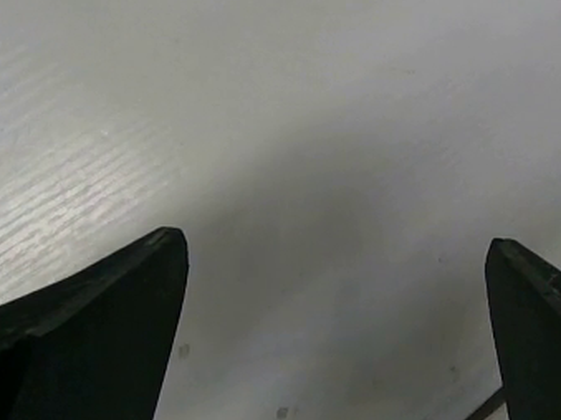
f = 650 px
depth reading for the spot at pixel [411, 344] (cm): 22.5
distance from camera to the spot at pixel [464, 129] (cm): 22.9
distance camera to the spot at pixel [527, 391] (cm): 10.9
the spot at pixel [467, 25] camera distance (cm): 23.0
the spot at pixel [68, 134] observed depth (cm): 21.0
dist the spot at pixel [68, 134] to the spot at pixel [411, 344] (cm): 13.3
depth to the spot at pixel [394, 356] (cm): 22.4
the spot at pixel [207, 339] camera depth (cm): 21.6
